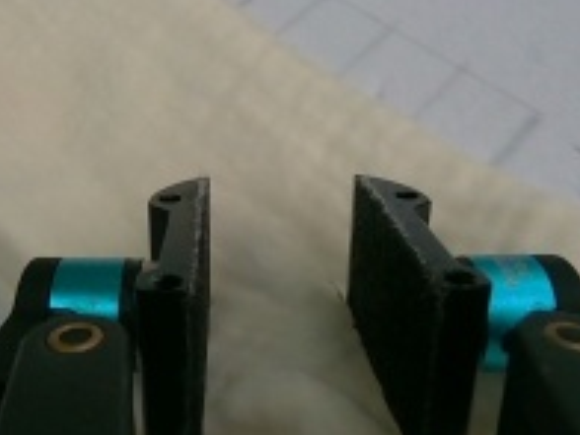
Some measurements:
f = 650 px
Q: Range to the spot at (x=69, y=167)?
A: Roughly 0.132 m
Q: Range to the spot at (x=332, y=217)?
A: Roughly 0.124 m
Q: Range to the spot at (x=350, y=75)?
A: Roughly 0.150 m
